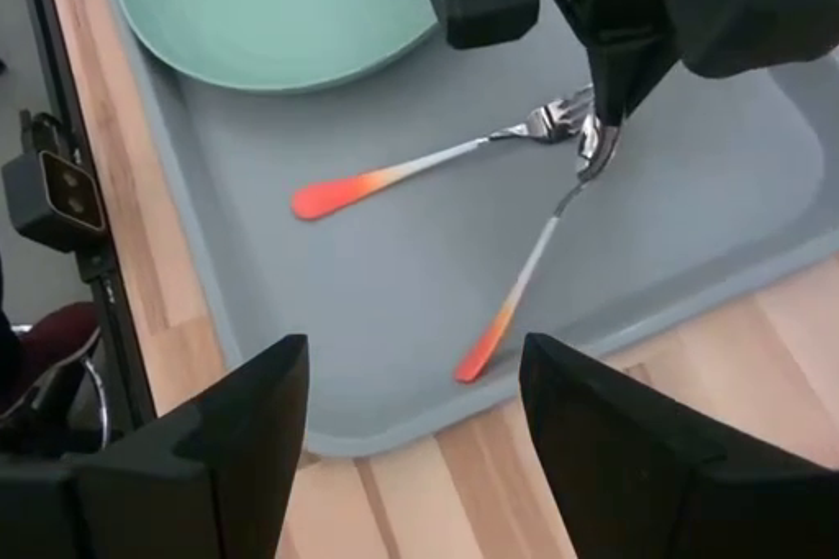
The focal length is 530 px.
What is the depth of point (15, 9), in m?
1.552
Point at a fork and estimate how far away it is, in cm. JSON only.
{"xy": [551, 125], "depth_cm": 30.1}
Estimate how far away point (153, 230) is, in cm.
32.9
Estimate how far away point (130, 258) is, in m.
0.328
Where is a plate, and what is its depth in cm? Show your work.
Pixel: (256, 28)
Edge pixels: (135, 31), (428, 31)
Span in the image = 428 - 135 = 293 px
Actual span ≈ 18.4 cm
Depth = focal length × actual span / span in the image = 530 × 18.4 / 293 = 33.3 cm
